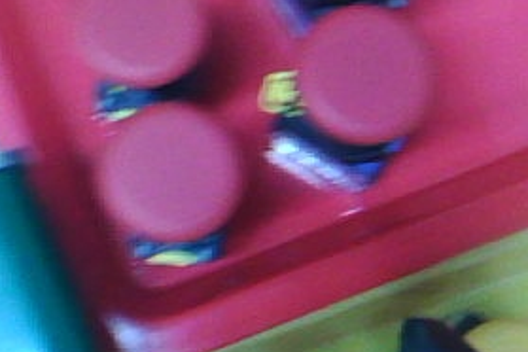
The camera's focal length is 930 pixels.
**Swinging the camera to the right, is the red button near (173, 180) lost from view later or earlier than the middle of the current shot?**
earlier

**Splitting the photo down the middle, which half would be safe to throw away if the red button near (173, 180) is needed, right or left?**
right

